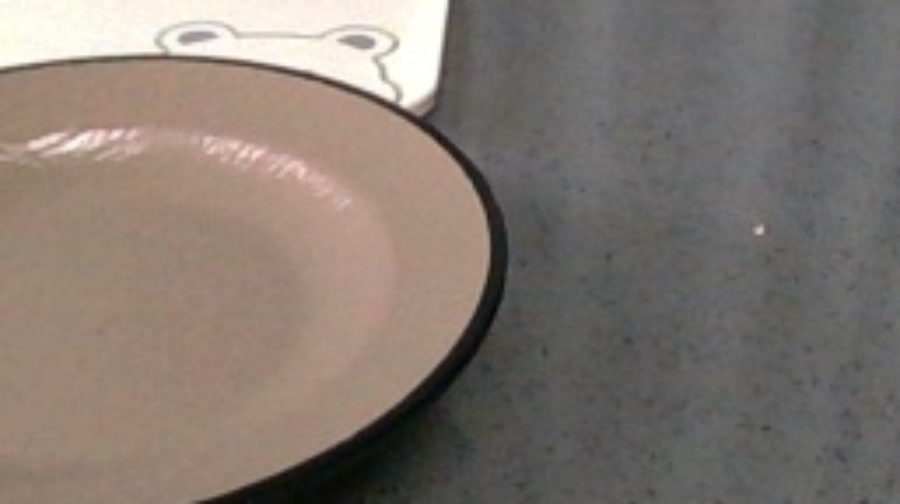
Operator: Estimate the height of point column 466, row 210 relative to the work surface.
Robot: roughly 45 mm
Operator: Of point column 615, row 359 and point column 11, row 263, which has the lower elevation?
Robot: point column 615, row 359
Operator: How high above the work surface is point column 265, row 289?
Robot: roughly 21 mm
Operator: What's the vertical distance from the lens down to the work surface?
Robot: roughly 236 mm
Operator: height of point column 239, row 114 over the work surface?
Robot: roughly 40 mm
